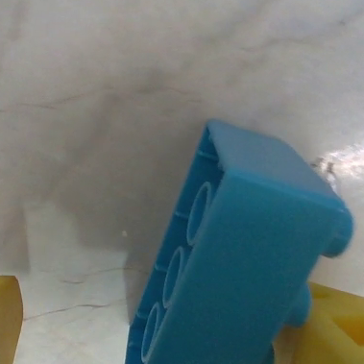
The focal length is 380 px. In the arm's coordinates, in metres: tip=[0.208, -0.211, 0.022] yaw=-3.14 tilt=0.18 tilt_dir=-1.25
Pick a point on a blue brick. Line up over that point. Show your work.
Blue brick: pixel (256, 250)
Where the gripper would land: (138, 296)
Error right in the picture ≈ 0.020 m
Error up in the picture ≈ 0.029 m
Picture right, in the arm's axes = (cos(yaw), sin(yaw)) = (cos(-3.14), sin(-3.14)) = (-1.000, -0.002)
Picture up, in the arm's axes = (-sin(yaw), cos(yaw)) = (0.002, -1.000)
Move = error right * picture right + error up * picture up = 0.020 * (-1.000, -0.002) + 0.029 * (0.002, -1.000) = (-0.020, -0.029) m
Goal = tip + move = (0.208, -0.211) + (-0.020, -0.029) = (0.188, -0.240) m
Distance to move = sqrt((-0.020)^2 + (-0.029)^2) = 0.035 m
Lined up to begin with (within 0.02 m)? 0.035 >= 0.02, so no
